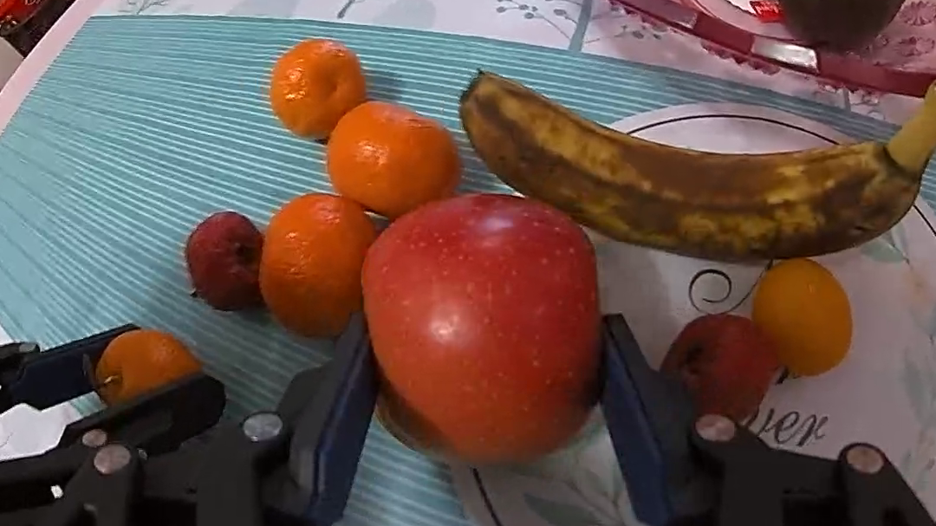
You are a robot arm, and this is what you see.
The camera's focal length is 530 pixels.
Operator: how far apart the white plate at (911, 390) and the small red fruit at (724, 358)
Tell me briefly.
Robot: Straight-line distance, the white plate at (911, 390) to the small red fruit at (724, 358): 8.8 cm.
